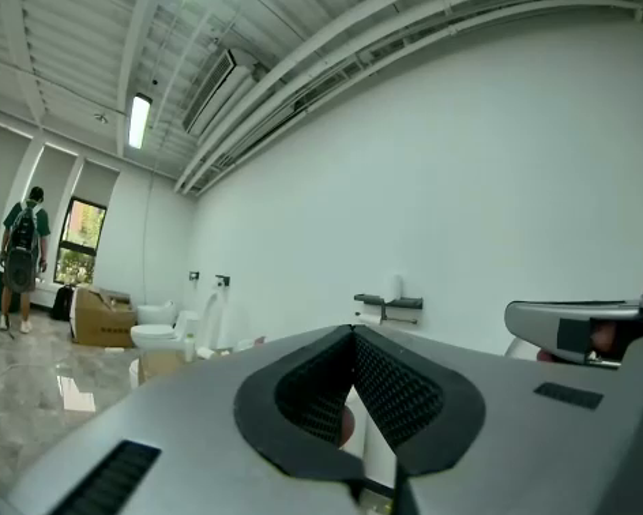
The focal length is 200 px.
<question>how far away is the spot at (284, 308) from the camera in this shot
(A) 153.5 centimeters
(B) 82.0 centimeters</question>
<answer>(A)</answer>
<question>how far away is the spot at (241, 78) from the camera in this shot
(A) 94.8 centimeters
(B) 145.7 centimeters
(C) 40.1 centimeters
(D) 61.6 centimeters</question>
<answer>(B)</answer>
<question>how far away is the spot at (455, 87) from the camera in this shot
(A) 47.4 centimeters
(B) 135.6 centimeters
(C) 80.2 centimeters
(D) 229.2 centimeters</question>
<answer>(C)</answer>
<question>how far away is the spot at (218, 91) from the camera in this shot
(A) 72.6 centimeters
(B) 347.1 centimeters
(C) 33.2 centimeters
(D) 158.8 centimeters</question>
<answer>(D)</answer>
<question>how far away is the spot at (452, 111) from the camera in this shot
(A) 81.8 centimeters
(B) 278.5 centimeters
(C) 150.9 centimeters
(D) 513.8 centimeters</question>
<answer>(A)</answer>
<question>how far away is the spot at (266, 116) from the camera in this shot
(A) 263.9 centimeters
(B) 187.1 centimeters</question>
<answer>(B)</answer>
